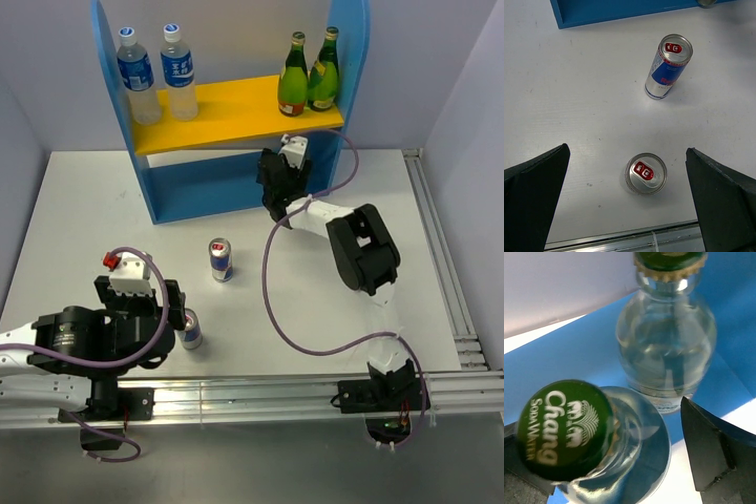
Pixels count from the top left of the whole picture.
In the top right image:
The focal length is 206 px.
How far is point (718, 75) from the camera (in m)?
0.459
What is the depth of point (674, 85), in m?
0.438
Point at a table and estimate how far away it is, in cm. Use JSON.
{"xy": [531, 94], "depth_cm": 39.4}
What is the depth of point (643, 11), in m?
0.475
